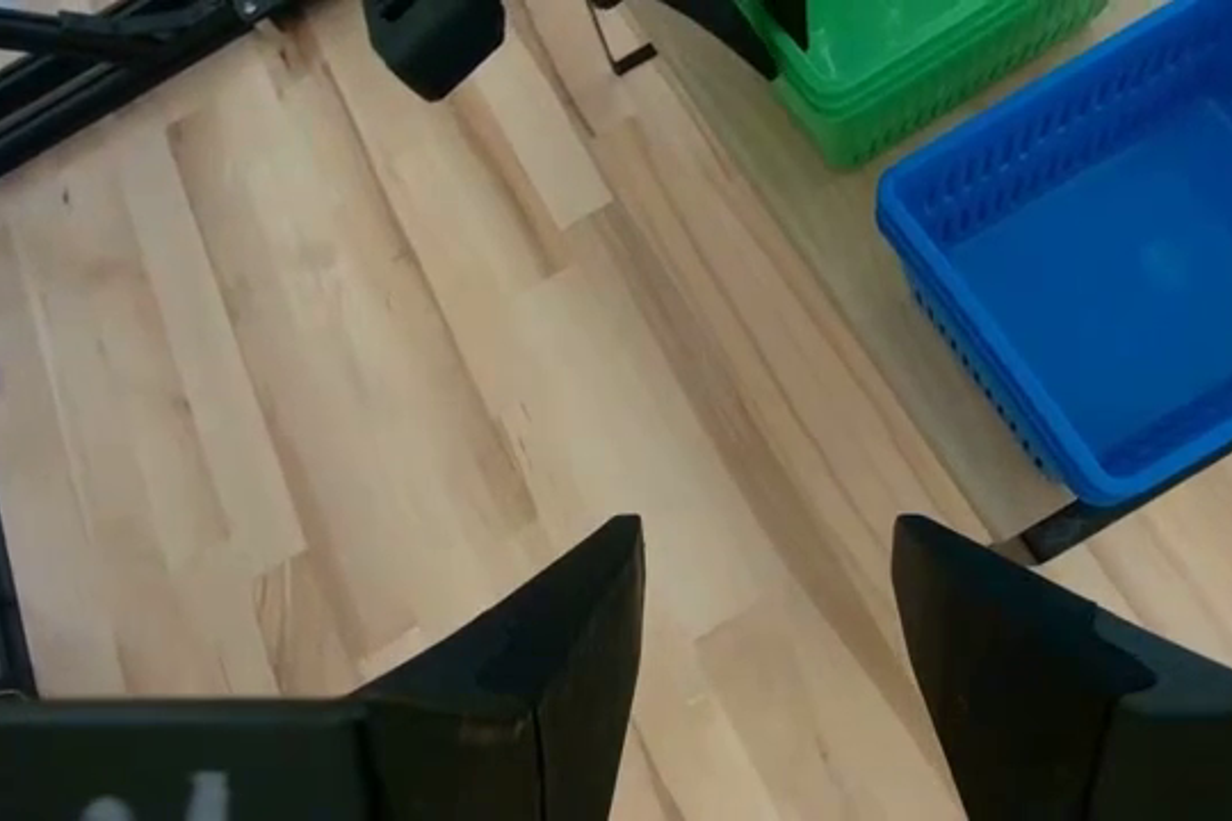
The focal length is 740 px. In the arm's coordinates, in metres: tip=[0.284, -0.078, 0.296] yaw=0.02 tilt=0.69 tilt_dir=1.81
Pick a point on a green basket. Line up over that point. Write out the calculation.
Green basket: pixel (904, 55)
Where the gripper would land: (831, 627)
Error right in the picture ≈ 0.038 m
Error up in the picture ≈ 0.171 m
Picture right, in the arm's axes = (cos(yaw), sin(yaw)) = (cos(0.02), sin(0.02)) = (1.000, 0.020)
Picture up, in the arm's axes = (-sin(yaw), cos(yaw)) = (-0.020, 1.000)
Move = error right · picture right + error up · picture up = 0.038 · (1.000, 0.020) + 0.171 · (-0.020, 1.000) = (0.035, 0.172) m
New position = tip + move = (0.284, -0.078) + (0.035, 0.172) = (0.319, 0.094) m
Length of the move = √(0.035² + 0.172²) = 0.176 m
Already lined up (within 0.02 m)? 0.176 ≥ 0.02, so no
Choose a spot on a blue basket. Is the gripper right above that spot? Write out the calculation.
Blue basket: pixel (1162, 231)
Where the gripper would land: (831, 627)
Error right in the picture ≈ 0.126 m
Error up in the picture ≈ 0.126 m
Picture right, in the arm's axes = (cos(yaw), sin(yaw)) = (cos(0.02), sin(0.02)) = (1.000, 0.020)
Picture up, in the arm's axes = (-sin(yaw), cos(yaw)) = (-0.020, 1.000)
Move = error right · picture right + error up · picture up = 0.126 · (1.000, 0.020) + 0.126 · (-0.020, 1.000) = (0.123, 0.129) m
New position = tip + move = (0.284, -0.078) + (0.123, 0.129) = (0.407, 0.051) m
Length of the move = √(0.123² + 0.129²) = 0.178 m
Lined up (within 0.02 m)? 0.178 ≥ 0.02, so no
